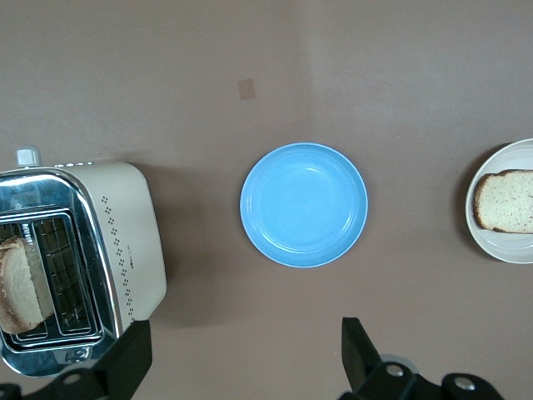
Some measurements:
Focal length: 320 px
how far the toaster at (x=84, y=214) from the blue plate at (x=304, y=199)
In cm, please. ~30.7 centimetres
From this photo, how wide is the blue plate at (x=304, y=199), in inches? ~7.8 inches
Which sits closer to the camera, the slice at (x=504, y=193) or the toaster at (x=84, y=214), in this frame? the toaster
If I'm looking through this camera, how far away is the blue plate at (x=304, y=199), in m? ~0.516 metres
